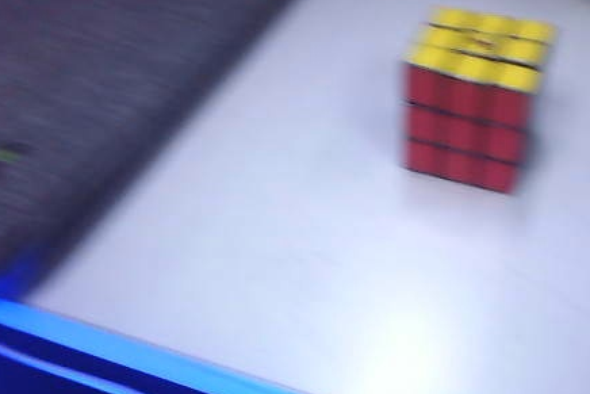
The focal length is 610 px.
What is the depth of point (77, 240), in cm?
27.3
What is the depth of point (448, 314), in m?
0.25
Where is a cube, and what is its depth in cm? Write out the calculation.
Location: (475, 65)
Edges: (448, 177), (488, 14)
Size in pixels = √((488 - 448)² + (177 - 14)²) = 168 px
Physical size ≈ 7.8 cm
Depth = focal length · physical size / size in pixels = 610 · 7.8 / 168 = 28.3 cm
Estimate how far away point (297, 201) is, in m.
0.29
